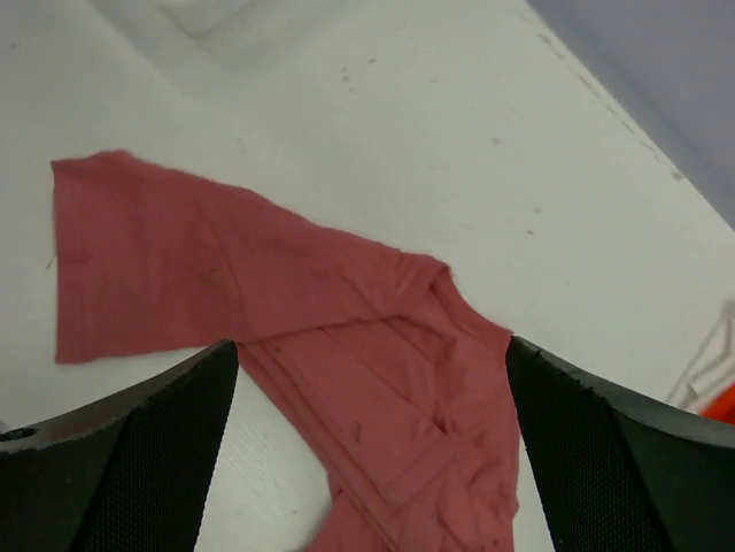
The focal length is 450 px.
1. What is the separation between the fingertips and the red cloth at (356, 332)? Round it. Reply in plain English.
The red cloth at (356, 332) is located 29 cm from the end effector's fingertips.
